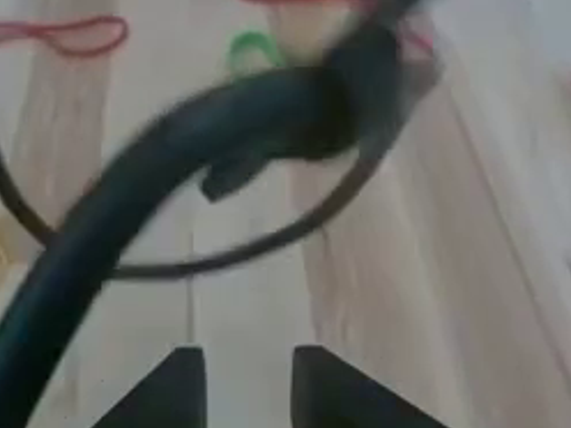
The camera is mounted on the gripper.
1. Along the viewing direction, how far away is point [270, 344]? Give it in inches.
10.6 inches
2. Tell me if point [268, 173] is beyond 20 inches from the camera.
no
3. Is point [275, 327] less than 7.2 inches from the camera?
no
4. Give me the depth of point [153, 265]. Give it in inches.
11.8 inches
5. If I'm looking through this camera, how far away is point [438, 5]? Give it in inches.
16.0 inches
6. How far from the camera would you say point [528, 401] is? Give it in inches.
9.8 inches
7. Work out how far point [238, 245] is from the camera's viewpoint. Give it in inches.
12.0 inches
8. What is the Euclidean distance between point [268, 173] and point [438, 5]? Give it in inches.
5.7 inches
